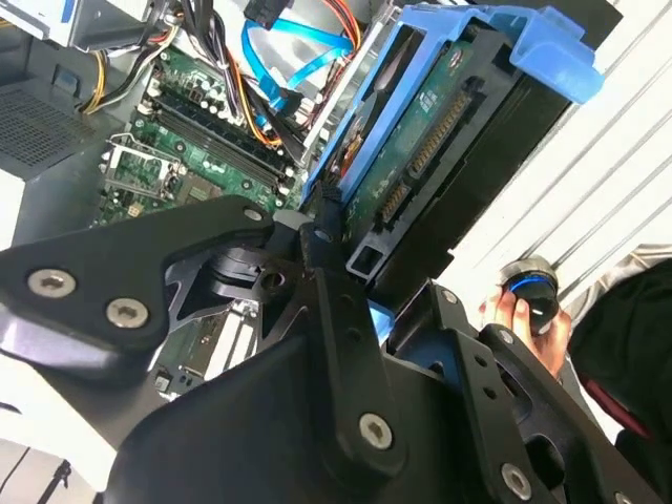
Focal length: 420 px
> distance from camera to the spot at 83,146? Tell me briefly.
From the lens, the spot at 83,146 is about 357 millimeters away.
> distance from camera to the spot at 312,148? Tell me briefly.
From the lens, the spot at 312,148 is about 288 millimeters away.
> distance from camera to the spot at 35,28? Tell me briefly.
From the lens, the spot at 35,28 is about 230 millimeters away.
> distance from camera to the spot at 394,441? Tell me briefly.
From the lens, the spot at 394,441 is about 64 millimeters away.
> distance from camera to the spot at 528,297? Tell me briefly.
From the lens, the spot at 528,297 is about 460 millimeters away.
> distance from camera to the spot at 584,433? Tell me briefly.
From the lens, the spot at 584,433 is about 91 millimeters away.
